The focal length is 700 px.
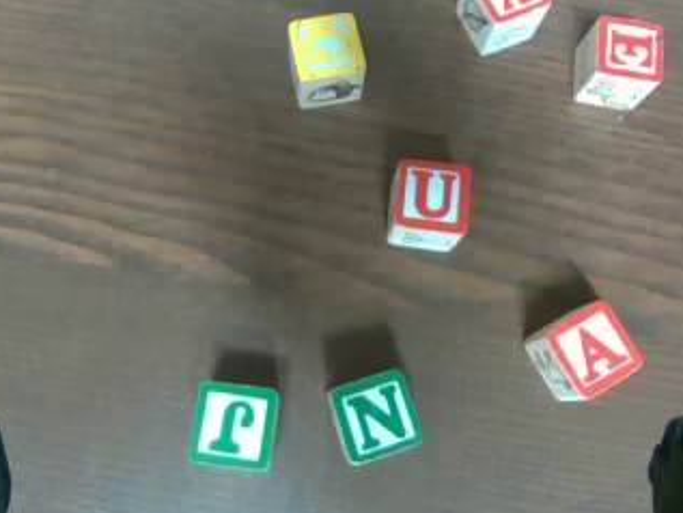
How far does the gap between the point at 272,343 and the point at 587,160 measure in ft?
0.557

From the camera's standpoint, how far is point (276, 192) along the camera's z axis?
31.9 cm

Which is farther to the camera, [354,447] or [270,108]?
[270,108]

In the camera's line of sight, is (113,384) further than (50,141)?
No

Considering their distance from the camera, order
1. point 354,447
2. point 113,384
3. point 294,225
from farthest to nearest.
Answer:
point 294,225 → point 113,384 → point 354,447

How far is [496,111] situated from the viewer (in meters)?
0.335

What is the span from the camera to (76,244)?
30.8cm

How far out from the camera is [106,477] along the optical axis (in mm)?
287

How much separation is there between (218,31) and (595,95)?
0.184m

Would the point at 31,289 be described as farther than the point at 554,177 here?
No

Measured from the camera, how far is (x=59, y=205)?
312mm

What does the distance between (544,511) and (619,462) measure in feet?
0.127

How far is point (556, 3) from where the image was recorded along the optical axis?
1.150ft

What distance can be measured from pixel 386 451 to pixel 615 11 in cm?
24.6

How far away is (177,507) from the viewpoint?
0.940 feet

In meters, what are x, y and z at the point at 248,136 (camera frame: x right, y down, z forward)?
(-0.044, -0.056, 0.325)

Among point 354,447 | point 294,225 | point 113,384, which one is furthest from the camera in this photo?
point 294,225

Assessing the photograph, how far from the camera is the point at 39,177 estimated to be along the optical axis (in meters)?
0.314

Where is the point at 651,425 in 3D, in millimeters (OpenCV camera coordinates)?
(132, 72, 305)

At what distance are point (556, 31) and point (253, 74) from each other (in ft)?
0.503

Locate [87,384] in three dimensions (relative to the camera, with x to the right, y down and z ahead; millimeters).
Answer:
(-107, 54, 295)

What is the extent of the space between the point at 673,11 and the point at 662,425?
205 millimetres

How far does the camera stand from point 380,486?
0.962 ft
